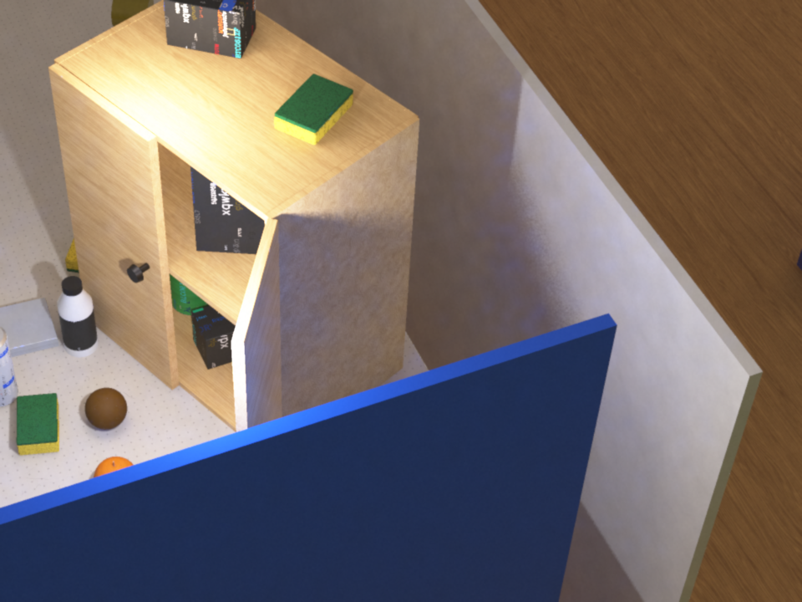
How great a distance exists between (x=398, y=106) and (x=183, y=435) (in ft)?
2.00

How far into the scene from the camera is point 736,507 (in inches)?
125.53

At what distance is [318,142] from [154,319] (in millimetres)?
436

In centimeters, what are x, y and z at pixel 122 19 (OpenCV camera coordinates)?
(-43.7, -44.1, 254.0)

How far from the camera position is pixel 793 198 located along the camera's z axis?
379.5 cm

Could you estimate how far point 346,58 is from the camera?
10.464ft

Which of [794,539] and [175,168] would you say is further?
[794,539]

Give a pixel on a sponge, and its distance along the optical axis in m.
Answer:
(38, 424), 2.359 m

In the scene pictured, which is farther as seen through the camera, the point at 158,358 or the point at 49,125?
the point at 49,125

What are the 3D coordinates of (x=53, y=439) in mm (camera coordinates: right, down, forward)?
(-503, 200, 2342)

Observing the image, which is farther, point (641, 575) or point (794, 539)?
point (794, 539)

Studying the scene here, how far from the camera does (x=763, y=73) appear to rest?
410.4cm

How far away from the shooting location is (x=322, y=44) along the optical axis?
3.31 meters

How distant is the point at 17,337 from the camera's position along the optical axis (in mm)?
2482

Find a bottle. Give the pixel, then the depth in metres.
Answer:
(77,318), 2.423 metres

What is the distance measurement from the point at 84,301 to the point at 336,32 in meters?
1.01

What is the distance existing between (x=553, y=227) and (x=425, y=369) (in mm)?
296

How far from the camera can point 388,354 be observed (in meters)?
2.44

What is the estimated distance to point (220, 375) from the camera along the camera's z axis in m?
2.46
